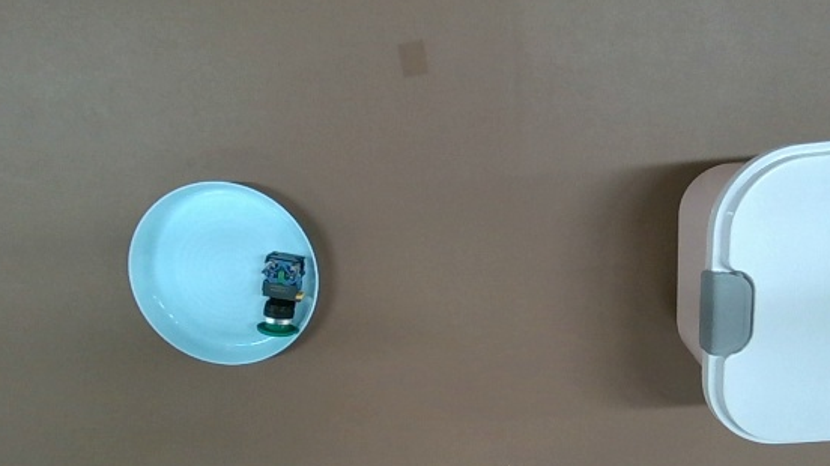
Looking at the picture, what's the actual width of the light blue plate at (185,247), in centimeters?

18.7 centimeters

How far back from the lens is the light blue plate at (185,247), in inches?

22.6 inches

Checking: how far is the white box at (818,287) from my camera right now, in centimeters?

42.8 centimeters

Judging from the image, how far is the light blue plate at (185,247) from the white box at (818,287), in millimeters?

554 millimeters

